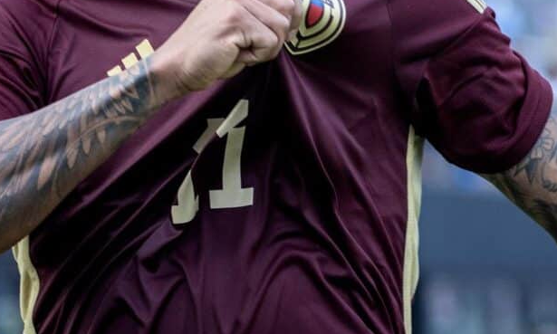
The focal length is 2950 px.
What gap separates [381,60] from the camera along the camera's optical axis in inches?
211

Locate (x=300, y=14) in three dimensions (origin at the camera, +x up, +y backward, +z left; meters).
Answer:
(0.25, -4.82, -0.04)

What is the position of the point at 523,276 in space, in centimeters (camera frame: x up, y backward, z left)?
(-105, -2833, -236)

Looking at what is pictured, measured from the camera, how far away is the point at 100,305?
203 inches

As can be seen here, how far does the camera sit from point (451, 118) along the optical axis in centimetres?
545

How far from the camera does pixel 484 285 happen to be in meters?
31.2

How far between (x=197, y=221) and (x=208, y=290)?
0.15 metres

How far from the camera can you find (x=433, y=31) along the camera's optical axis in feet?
17.7

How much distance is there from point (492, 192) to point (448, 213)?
1272 millimetres

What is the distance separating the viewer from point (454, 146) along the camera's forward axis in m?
5.53

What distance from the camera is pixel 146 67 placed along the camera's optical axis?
190 inches

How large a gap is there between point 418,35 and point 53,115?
0.81m

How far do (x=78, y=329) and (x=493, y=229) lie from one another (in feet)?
71.2

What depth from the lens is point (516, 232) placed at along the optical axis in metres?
27.6

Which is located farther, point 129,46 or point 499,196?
point 499,196

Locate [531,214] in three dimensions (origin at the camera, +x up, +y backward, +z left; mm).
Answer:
(-93, -5744, -492)

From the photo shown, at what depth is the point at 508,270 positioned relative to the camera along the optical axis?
27.6 metres

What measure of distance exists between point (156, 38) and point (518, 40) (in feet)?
93.6

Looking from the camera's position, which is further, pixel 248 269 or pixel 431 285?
pixel 431 285

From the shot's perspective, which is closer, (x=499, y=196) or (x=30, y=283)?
(x=30, y=283)

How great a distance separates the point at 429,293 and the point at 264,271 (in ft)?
79.2
